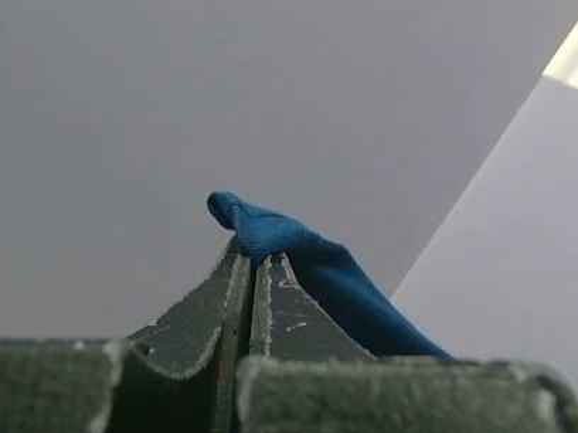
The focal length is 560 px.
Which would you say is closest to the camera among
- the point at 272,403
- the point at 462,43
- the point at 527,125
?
the point at 272,403

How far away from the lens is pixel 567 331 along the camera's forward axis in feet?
2.91

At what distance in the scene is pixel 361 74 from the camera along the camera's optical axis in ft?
2.75

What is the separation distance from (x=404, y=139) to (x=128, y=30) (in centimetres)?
50.1

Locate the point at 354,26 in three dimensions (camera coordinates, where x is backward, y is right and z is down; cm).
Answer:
(-78.9, 9.5, -27.6)

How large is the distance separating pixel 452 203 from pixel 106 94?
70.2cm

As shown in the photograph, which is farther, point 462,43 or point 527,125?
point 527,125

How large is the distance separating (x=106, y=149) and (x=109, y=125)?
34 millimetres

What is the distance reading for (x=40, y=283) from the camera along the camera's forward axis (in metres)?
0.78

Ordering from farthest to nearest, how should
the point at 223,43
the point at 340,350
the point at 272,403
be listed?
the point at 223,43
the point at 340,350
the point at 272,403

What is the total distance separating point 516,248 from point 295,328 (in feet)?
3.25

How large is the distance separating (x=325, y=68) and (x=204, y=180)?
24.1cm

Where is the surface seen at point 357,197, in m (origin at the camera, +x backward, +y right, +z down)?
(-0.972, 0.120, -0.034)

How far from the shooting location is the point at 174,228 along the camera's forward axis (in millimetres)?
834

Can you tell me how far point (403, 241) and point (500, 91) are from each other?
13.11 inches

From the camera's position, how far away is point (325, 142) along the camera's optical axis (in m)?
0.88

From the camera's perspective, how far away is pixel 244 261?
0.401 ft

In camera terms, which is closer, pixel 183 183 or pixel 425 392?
pixel 425 392

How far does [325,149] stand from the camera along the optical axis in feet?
2.90

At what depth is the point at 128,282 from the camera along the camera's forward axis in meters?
0.85

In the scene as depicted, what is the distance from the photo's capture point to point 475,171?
1.08 m

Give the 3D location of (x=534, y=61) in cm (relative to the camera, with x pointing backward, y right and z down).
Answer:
(-99.6, 44.8, -28.3)

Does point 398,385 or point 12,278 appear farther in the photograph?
point 12,278
